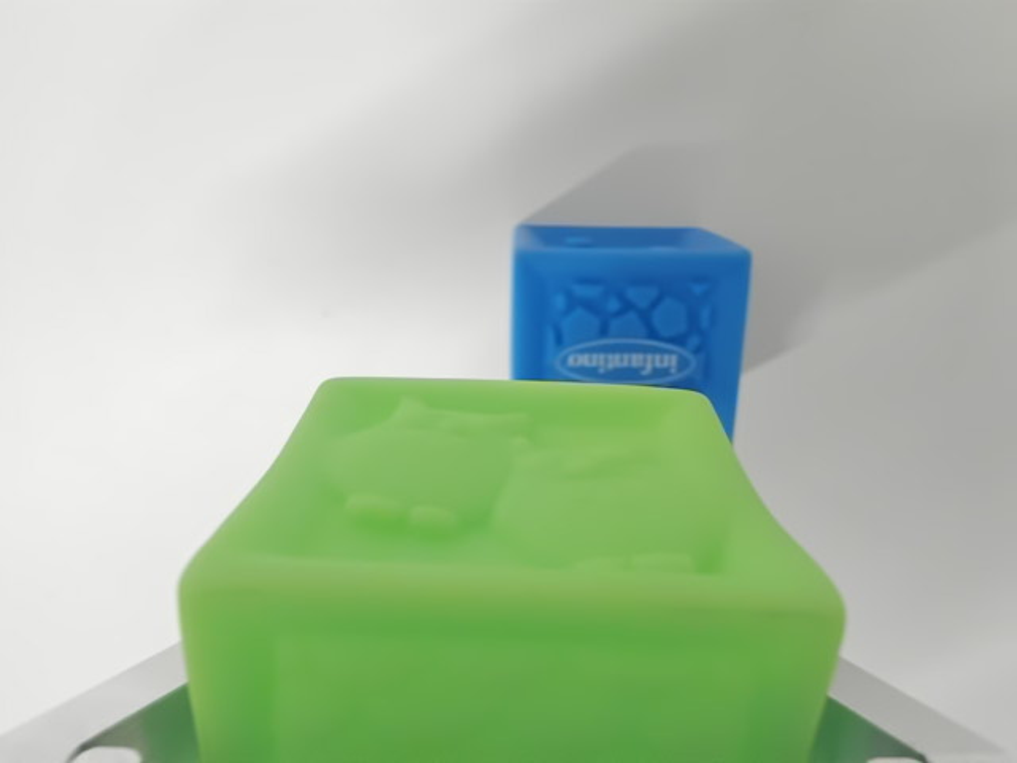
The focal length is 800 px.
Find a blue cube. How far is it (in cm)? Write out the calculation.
Position in the image: (615, 305)
Edges: (513, 309), (742, 334)
Size in pixels = √((742 - 513)² + (334 - 309)²) = 230 px
Actual size ≈ 5.3 cm
Distance from the camera = focal length · actual size / size in pixels = 800 · 5.3 / 230 = 18.4 cm
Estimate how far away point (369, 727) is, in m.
0.074
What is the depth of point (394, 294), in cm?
23.4
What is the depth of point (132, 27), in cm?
21.3
